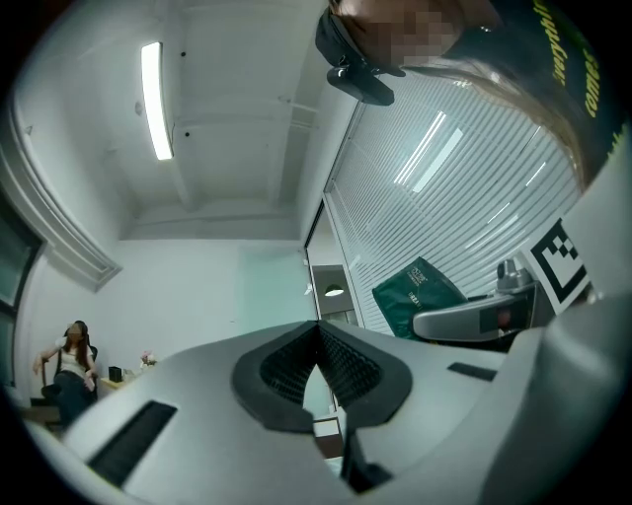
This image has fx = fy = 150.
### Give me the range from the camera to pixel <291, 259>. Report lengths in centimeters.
201.8 centimeters

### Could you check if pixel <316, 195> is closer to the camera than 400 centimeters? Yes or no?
yes

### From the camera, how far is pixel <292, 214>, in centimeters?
261.8 centimeters

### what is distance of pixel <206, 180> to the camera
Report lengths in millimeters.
1979 millimeters

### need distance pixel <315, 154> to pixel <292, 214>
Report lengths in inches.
45.4 inches

